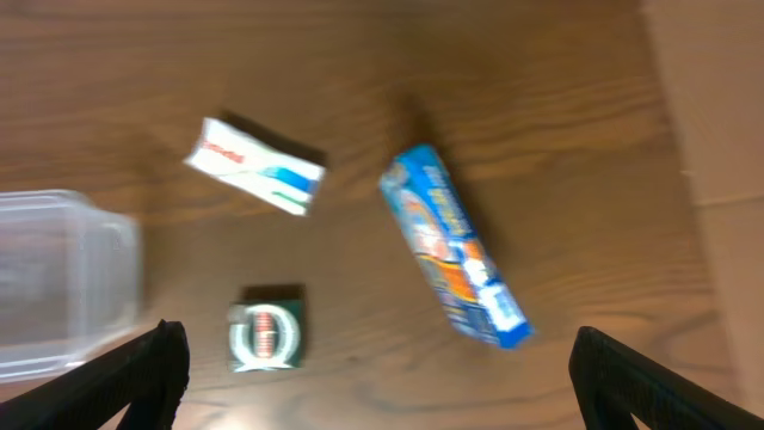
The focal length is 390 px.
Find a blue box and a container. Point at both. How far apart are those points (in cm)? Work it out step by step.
Blue box: at (484, 312), depth ~ 29.8 cm
Container: at (69, 244), depth ~ 37.0 cm
Gap across the image ~ 38.2 cm
Depth gap = 37.0 - 29.8 = 7.2 cm
Straight-line distance = sqrt(gap across the image**2 + depth gap**2) = sqrt(38.2**2 + 7.2**2) = 38.9 cm
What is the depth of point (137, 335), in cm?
36.6
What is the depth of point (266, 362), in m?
0.348
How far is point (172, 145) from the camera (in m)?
0.388
